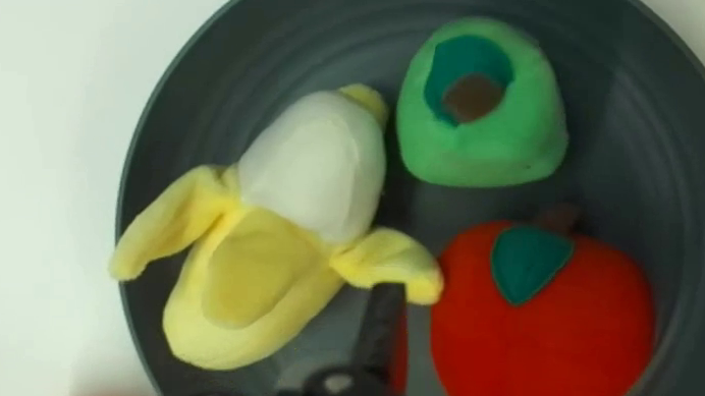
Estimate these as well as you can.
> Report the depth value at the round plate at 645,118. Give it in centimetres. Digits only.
28.9
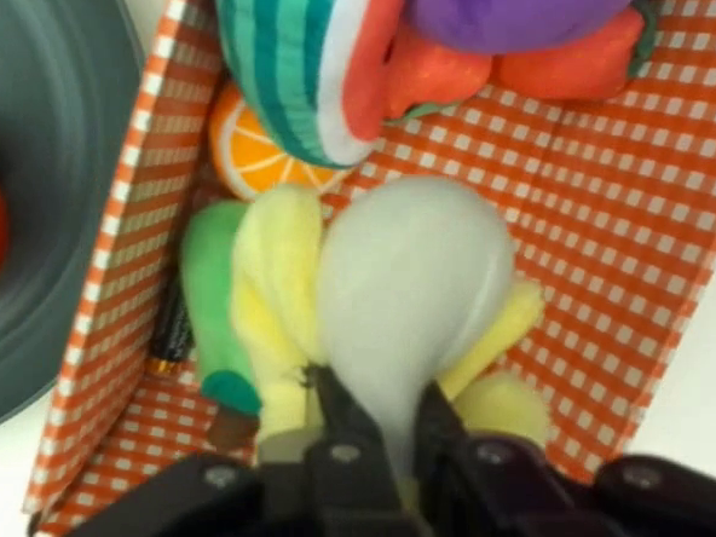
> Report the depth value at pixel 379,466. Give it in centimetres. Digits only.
12.6
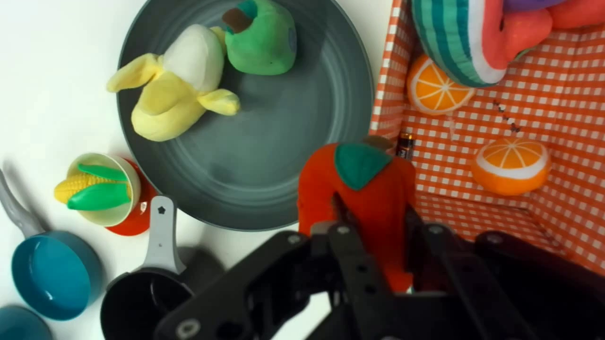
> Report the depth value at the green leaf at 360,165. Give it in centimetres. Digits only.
16.5
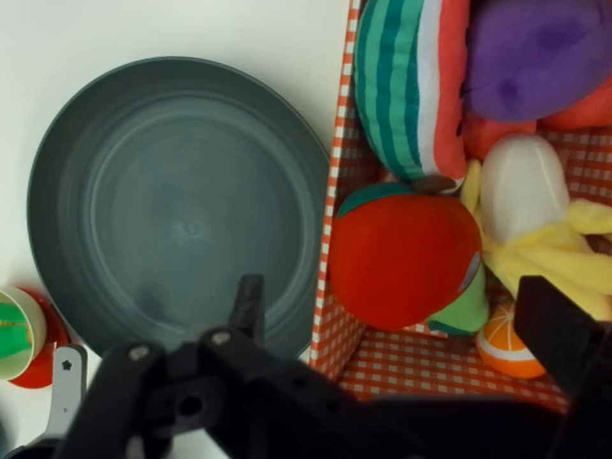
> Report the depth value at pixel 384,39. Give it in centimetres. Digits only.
21.5
